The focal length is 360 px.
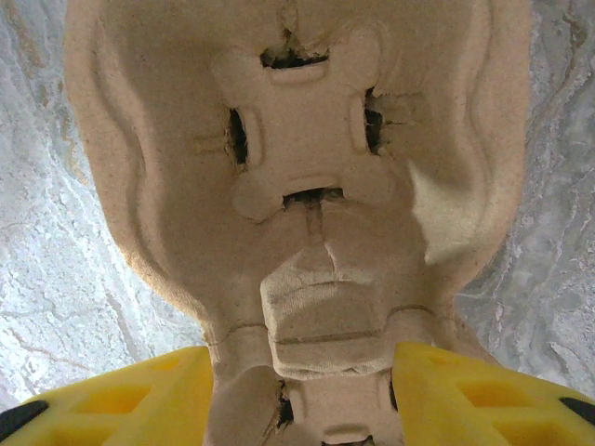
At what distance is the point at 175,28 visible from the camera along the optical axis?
9.5cm

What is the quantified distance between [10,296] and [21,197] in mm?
56

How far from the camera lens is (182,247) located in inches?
4.02

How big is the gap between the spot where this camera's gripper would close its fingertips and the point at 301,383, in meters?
0.065

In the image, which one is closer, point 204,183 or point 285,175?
point 204,183

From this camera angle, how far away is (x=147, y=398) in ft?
0.215

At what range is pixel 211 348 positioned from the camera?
0.102m

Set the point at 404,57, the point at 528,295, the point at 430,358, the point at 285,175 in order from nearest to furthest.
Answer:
1. the point at 430,358
2. the point at 404,57
3. the point at 285,175
4. the point at 528,295

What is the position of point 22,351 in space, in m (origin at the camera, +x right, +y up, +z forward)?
(-0.153, -0.071, 0.200)

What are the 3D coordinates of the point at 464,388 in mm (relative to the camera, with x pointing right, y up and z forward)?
(32, -32, 70)

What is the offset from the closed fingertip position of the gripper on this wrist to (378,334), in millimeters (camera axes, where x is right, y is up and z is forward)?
(21, 6, 5)

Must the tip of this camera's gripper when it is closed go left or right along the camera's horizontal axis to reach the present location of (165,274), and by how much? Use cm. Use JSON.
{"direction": "left", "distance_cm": 3.6}

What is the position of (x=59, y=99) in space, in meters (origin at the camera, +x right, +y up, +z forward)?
(-0.111, 0.057, 0.166)

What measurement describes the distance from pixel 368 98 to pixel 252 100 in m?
0.040

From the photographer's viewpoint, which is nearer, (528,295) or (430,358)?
(430,358)

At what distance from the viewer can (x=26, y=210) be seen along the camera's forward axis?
180mm

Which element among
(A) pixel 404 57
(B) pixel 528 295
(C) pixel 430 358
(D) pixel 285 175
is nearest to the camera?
(C) pixel 430 358

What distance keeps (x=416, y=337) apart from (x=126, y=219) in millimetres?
83

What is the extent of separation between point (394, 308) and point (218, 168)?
0.068 metres

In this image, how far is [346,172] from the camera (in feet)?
0.423

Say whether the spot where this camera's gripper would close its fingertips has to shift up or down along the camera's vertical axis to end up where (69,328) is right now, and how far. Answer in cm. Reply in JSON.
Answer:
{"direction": "down", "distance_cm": 2.2}

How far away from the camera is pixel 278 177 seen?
0.428 ft

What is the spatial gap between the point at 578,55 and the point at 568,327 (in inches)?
5.20

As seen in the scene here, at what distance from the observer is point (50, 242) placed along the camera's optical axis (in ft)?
0.602

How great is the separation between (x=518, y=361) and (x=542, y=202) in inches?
3.42

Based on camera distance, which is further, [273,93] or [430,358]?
[273,93]

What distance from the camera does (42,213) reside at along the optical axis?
0.180 metres
